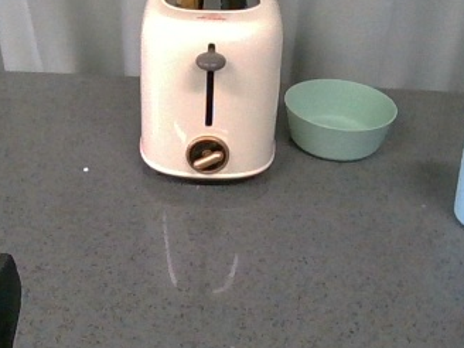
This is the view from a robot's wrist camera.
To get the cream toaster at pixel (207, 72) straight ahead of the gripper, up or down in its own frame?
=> Down
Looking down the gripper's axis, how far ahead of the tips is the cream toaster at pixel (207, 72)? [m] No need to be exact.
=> Roughly 0.37m
